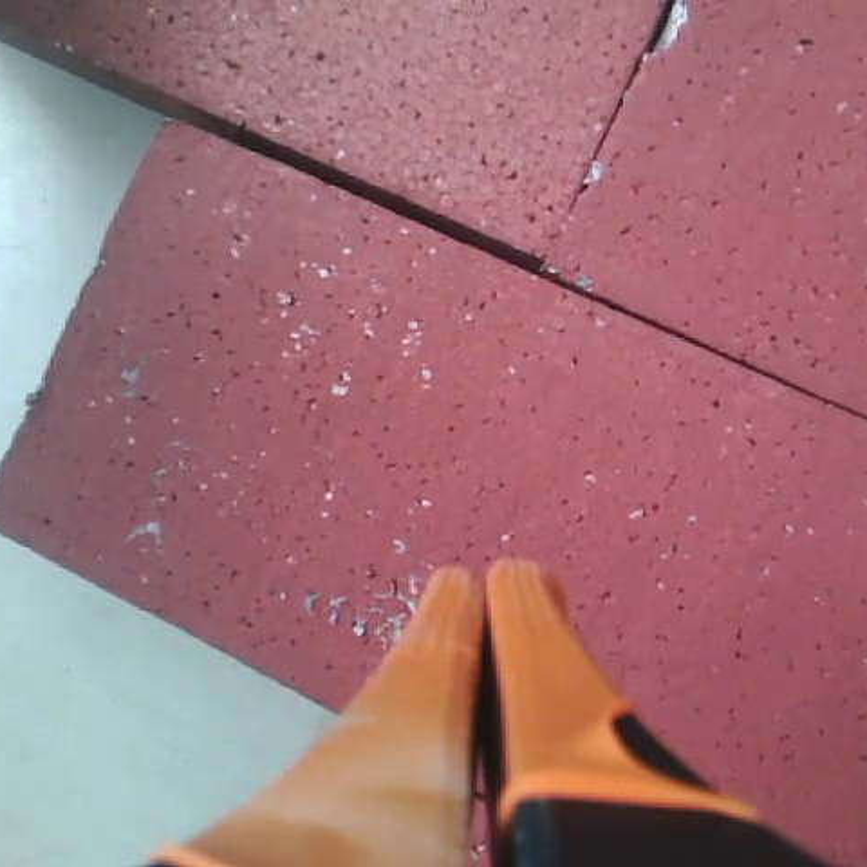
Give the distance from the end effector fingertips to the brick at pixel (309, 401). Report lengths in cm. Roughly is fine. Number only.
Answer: 12
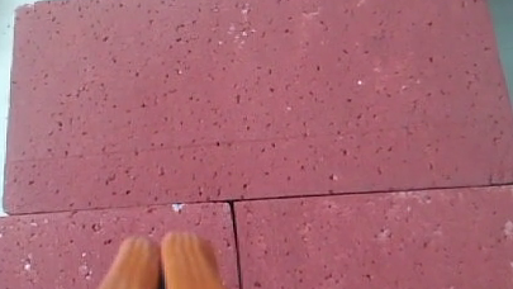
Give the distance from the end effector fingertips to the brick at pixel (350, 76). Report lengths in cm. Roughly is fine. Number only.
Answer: 20
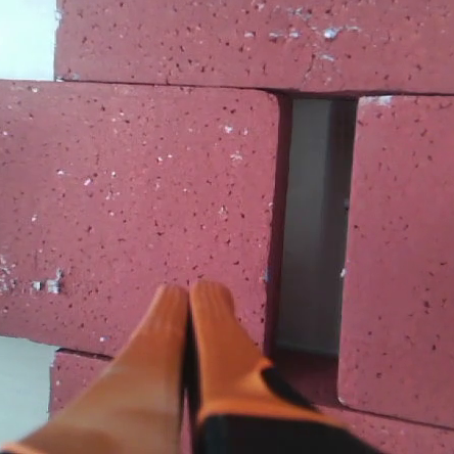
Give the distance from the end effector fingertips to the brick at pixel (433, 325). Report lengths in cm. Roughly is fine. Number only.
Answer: 11
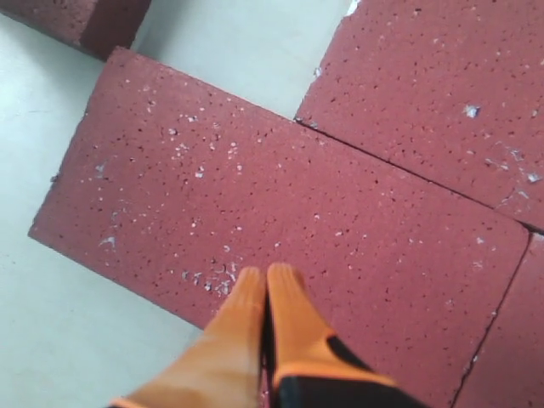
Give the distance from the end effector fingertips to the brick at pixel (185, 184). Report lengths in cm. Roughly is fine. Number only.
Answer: 12
